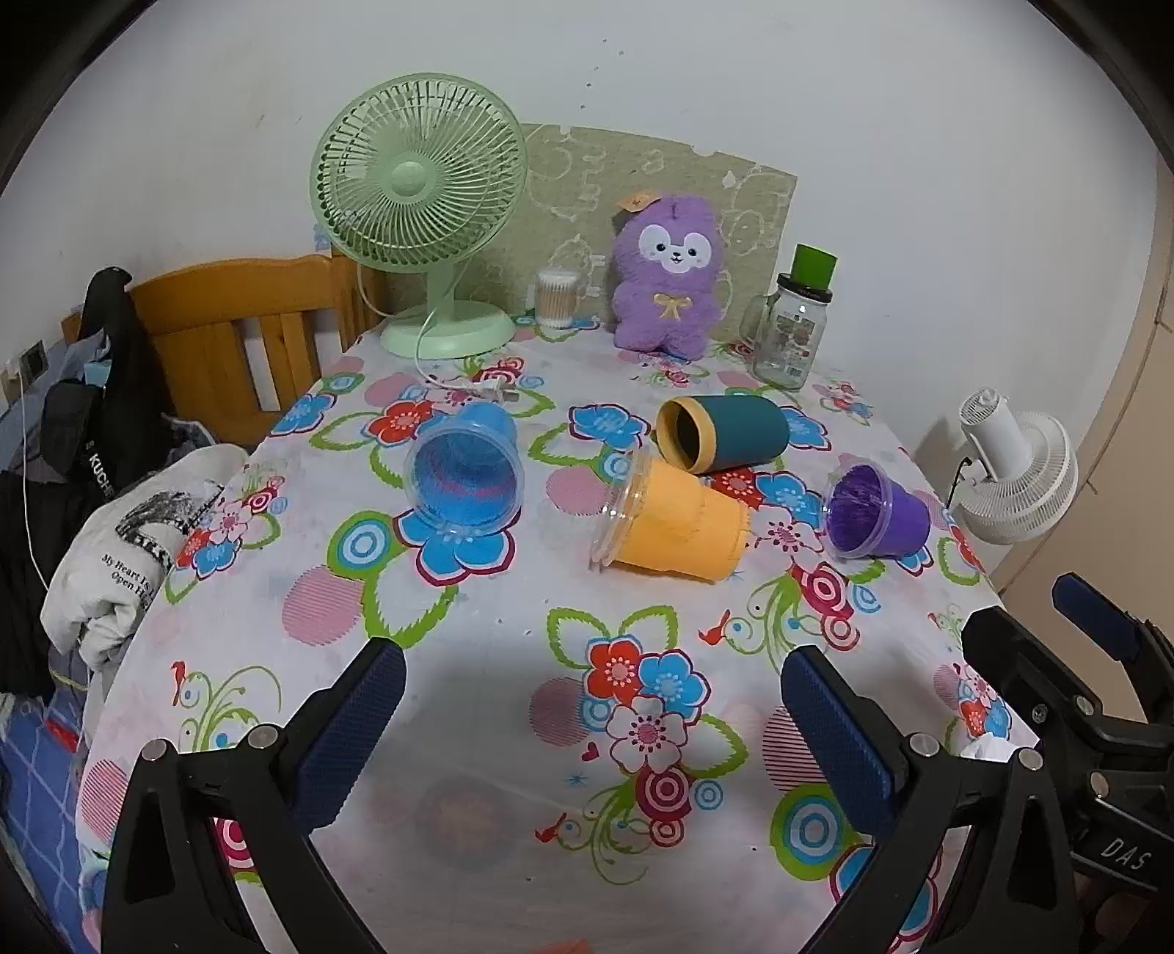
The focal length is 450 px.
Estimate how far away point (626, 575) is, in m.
0.279
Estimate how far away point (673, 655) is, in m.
0.240
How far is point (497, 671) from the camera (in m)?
0.222
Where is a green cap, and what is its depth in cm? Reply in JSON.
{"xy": [814, 267], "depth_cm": 42.3}
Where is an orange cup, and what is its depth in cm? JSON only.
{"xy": [671, 525], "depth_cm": 24.4}
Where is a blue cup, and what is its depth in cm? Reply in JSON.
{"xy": [466, 473], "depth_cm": 32.4}
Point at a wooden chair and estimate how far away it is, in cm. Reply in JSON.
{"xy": [229, 335], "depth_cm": 54.7}
